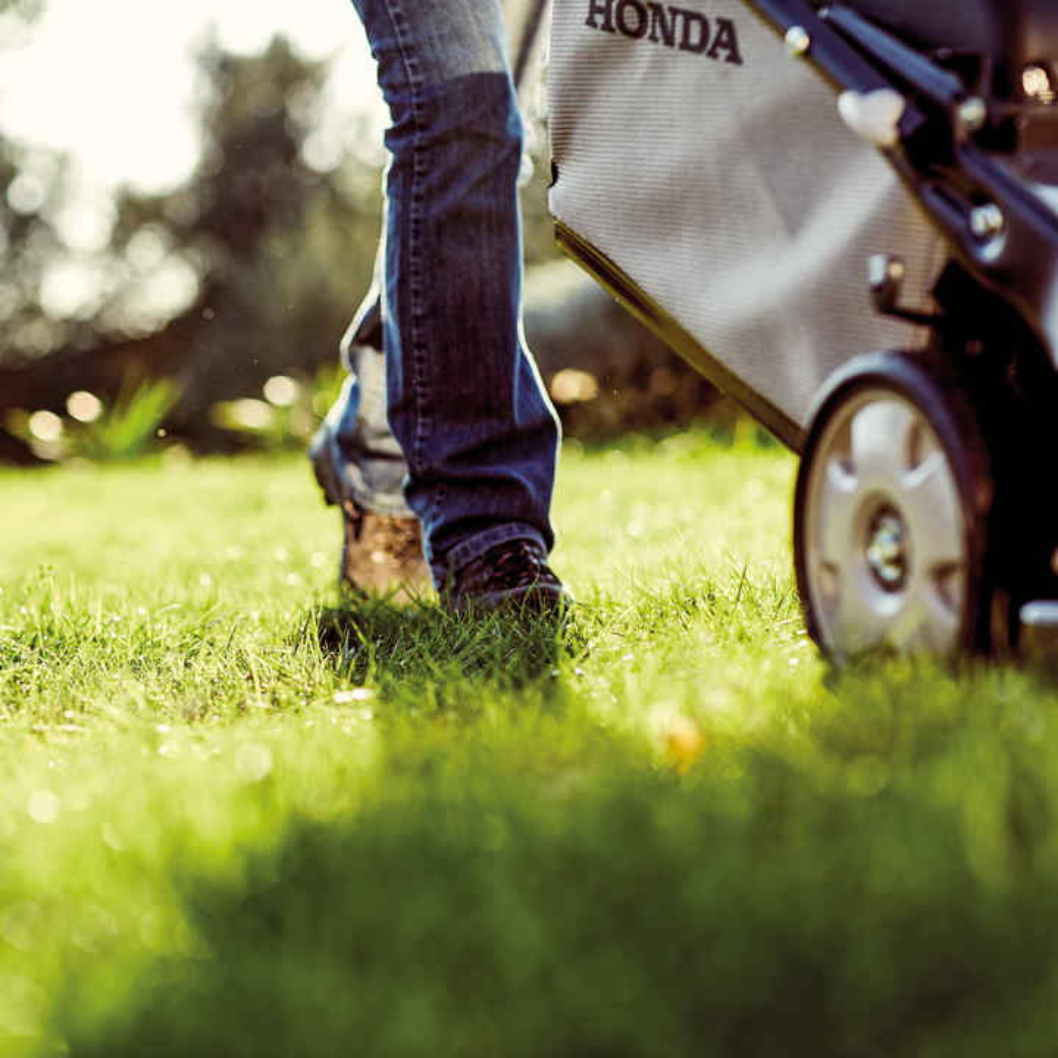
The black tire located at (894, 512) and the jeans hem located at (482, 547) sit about 59 centimeters from each other.
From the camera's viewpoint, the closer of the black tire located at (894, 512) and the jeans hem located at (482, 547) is the black tire.
